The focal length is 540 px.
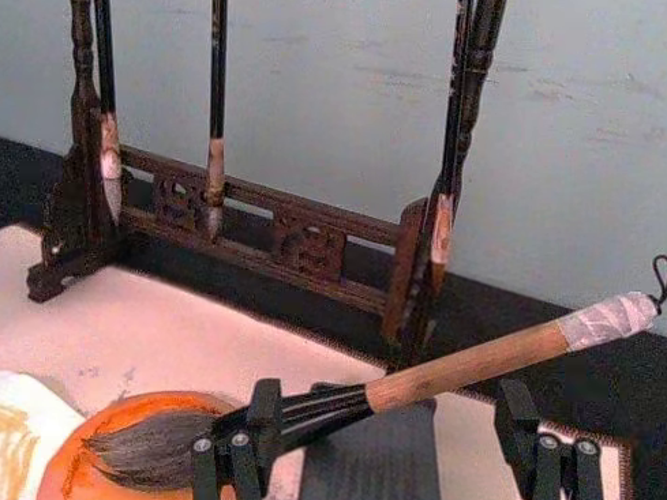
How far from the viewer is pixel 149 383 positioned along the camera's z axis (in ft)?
1.087

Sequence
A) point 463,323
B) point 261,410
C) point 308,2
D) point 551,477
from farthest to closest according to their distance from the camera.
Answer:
point 308,2
point 463,323
point 261,410
point 551,477

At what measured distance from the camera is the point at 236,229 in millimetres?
520

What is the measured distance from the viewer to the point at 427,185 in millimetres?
459

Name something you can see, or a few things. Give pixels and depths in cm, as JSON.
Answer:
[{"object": "brush", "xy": [464, 369], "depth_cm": 21.1}]

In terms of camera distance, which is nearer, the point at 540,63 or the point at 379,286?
the point at 540,63

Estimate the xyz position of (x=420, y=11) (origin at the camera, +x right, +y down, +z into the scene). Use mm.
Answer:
(67, -184, 402)

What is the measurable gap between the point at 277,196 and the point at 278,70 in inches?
7.75

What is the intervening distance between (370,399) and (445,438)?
0.108 m

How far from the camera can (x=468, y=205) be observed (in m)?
0.450

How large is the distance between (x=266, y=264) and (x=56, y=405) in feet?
0.451

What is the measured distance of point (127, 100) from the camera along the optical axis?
0.564 metres

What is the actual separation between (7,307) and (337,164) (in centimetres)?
27.8

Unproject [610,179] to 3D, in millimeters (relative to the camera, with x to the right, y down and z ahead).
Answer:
(210, -54, 393)

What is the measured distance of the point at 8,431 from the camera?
28.5 cm

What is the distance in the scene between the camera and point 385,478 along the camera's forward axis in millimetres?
235

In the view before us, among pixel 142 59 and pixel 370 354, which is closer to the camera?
pixel 370 354

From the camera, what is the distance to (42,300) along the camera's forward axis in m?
0.391
